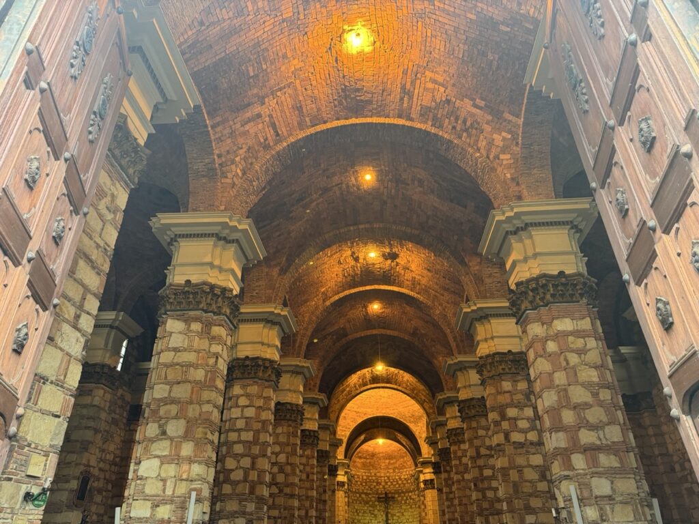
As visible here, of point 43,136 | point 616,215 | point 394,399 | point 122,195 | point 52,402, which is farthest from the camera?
point 394,399

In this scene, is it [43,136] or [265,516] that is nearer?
[43,136]

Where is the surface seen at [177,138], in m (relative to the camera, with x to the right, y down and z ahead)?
(-3.65, -2.62, 11.39)

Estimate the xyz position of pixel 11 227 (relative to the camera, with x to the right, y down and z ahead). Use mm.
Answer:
(-1803, -184, 2857)

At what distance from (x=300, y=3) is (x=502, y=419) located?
30.8 feet

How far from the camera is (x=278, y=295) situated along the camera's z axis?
47.3 ft

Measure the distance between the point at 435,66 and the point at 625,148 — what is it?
7.68m

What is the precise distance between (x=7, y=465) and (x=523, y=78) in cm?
976

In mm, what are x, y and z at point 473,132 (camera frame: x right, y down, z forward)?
(2532, -2657, 10953)

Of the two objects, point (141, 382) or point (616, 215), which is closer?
point (616, 215)

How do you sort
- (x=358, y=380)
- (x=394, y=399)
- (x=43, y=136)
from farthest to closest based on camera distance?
(x=394, y=399) → (x=358, y=380) → (x=43, y=136)

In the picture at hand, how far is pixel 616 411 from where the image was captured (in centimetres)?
747

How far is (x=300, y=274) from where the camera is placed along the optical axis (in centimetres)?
1759

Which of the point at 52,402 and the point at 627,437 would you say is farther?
the point at 627,437

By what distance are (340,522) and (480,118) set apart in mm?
23932

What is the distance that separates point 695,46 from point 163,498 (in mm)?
8007

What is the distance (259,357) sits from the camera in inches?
500

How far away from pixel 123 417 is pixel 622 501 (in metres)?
13.4

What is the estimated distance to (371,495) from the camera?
38.6 m

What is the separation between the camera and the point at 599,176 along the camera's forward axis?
4148 mm

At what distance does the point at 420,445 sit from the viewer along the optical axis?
3353 centimetres

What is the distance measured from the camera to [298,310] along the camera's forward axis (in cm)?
1869

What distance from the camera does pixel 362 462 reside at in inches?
1564
